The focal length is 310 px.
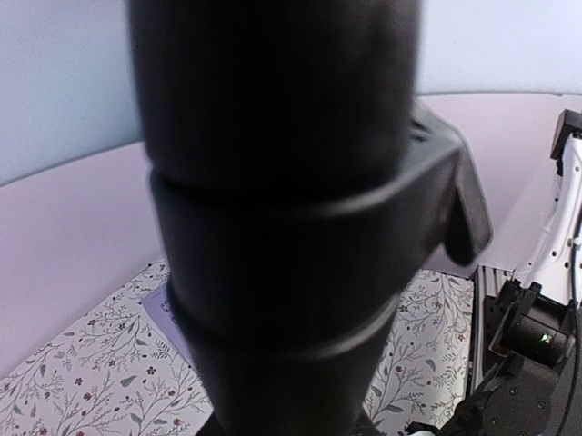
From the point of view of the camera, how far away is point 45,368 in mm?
408

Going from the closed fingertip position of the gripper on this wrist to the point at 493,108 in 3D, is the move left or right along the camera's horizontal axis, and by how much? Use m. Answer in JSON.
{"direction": "right", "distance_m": 0.408}

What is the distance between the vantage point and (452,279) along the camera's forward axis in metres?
0.624

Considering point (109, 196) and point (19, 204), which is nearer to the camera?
point (19, 204)

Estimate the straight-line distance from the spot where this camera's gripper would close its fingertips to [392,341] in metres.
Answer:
0.471

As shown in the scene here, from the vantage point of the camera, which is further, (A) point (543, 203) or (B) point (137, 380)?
(A) point (543, 203)

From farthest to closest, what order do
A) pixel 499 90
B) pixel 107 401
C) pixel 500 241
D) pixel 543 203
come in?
pixel 500 241 > pixel 543 203 > pixel 499 90 > pixel 107 401

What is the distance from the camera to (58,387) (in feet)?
1.248

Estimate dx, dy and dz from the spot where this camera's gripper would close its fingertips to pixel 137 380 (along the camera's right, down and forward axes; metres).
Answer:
(-0.250, 0.223, 0.329)

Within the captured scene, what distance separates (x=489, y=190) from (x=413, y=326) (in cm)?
33.7

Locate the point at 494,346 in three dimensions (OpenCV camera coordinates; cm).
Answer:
(21.2, 13.6, 25.1)

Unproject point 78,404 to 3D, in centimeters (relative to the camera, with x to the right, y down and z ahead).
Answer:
(-34.4, 31.3, 36.1)

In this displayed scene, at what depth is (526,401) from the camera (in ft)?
0.505

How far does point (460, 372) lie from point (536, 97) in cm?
53.4

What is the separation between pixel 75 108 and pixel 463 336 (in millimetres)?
837

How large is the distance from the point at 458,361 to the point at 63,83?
0.853 meters

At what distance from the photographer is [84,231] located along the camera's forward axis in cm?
53.6

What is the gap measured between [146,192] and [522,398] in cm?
74.5

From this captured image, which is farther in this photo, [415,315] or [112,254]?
[112,254]

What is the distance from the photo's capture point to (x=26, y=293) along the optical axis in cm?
42.7

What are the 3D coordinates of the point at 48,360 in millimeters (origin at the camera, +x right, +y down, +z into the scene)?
(-459, 280, 426)

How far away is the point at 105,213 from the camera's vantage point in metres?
0.579

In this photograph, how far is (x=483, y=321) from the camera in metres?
0.506

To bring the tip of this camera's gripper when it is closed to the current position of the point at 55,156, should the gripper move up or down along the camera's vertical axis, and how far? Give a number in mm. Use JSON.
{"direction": "up", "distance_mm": 156}

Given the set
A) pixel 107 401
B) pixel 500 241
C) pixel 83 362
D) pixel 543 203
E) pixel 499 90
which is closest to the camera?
pixel 107 401

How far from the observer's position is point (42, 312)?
1.507ft

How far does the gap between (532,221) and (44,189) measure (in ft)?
3.301
